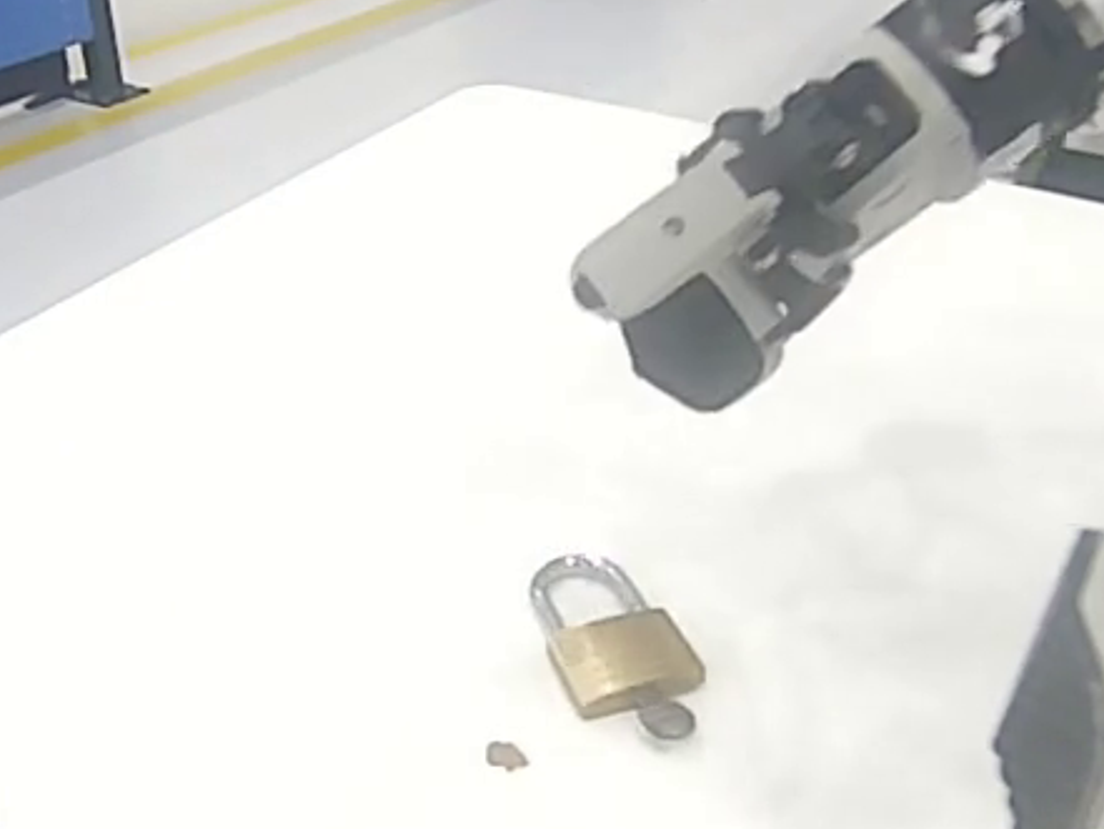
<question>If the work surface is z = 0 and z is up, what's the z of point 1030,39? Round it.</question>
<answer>20 centimetres</answer>
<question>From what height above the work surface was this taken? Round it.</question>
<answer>29 centimetres</answer>
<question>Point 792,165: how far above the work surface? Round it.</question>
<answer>17 centimetres</answer>
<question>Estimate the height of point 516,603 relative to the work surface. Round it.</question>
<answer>0 centimetres</answer>
